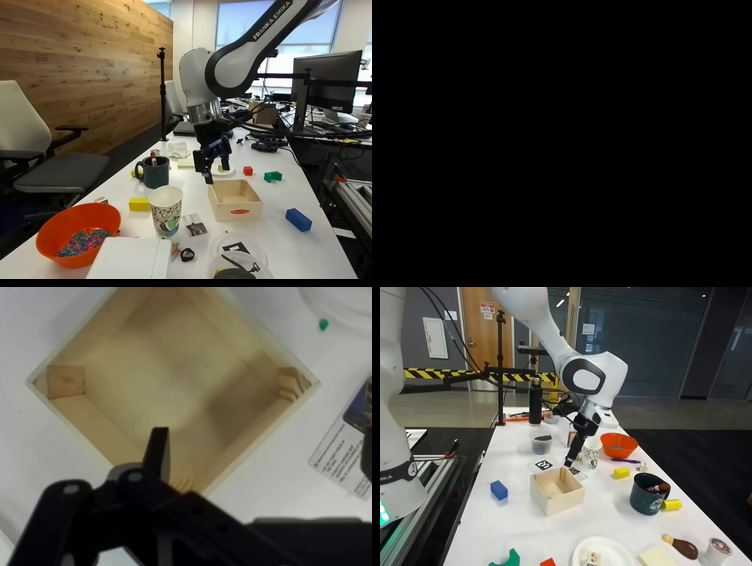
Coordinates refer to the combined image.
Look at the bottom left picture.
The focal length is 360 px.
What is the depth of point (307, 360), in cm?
26.9
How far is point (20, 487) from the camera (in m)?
0.29
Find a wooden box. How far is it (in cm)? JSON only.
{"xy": [166, 354], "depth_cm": 27.3}
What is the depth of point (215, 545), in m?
0.08
